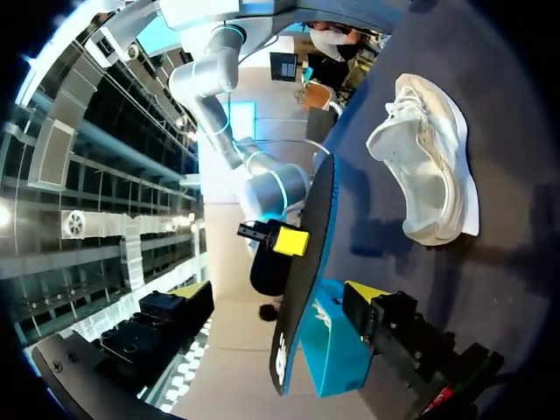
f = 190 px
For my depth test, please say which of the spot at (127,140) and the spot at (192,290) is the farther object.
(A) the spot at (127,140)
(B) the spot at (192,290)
A
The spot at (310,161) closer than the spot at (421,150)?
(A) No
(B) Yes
A
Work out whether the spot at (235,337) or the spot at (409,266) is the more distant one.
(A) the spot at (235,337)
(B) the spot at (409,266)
A
